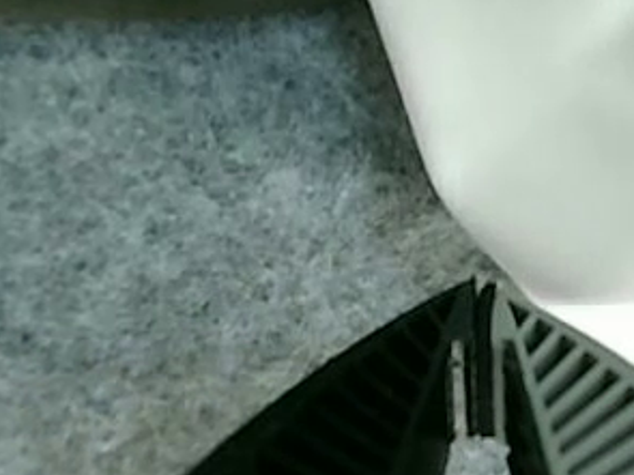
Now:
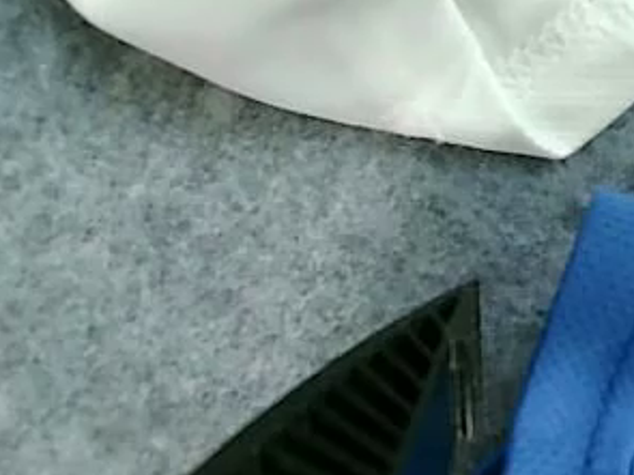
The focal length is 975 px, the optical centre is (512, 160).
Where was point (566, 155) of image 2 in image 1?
out of view
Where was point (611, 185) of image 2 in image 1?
out of view
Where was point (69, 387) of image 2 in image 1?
out of view
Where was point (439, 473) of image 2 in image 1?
on the gripper
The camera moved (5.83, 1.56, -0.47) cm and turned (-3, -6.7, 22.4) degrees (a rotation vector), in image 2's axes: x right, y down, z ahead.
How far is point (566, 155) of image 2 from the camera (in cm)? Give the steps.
In image 1: out of view, so can't triangulate
Depth ≈ 14.1 cm
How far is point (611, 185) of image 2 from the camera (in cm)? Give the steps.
In image 1: out of view, so can't triangulate
Depth ≈ 14.4 cm
